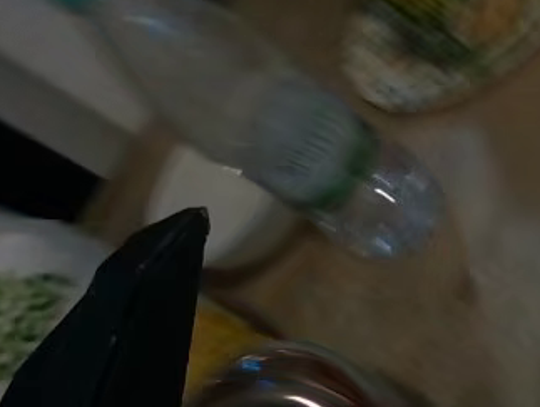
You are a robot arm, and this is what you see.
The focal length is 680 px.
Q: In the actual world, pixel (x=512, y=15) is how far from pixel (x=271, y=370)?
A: 0.224 meters
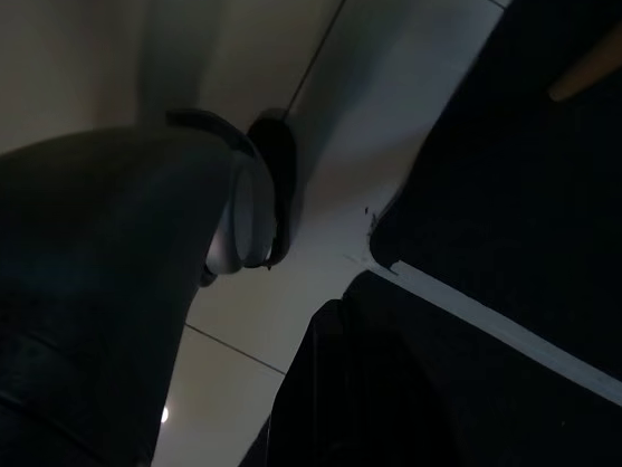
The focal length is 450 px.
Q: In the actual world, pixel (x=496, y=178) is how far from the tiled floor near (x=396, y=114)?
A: 0.147 meters
